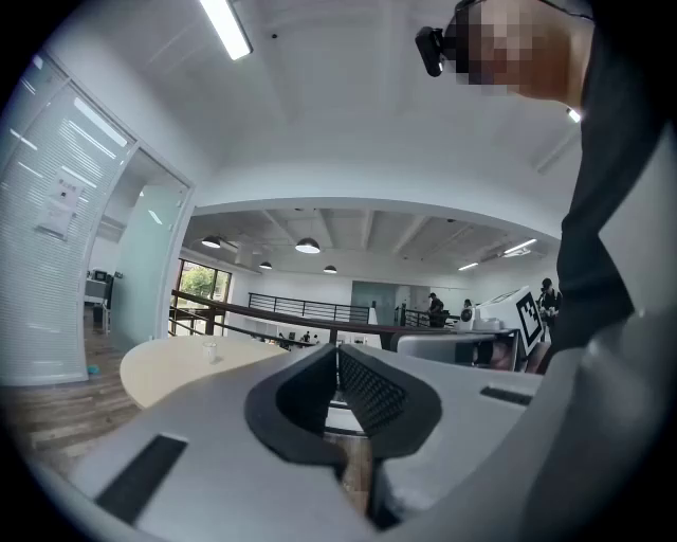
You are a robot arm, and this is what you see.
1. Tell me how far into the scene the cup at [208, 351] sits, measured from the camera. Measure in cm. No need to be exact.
64 cm, roughly.
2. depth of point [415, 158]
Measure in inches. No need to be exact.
61 in from the camera.
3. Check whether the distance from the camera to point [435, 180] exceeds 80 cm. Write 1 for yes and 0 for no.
1
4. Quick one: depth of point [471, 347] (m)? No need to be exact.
About 0.11 m.
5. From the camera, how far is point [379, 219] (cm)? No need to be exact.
Maybe 492 cm.
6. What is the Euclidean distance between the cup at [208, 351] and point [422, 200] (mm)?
Around 2012 mm.
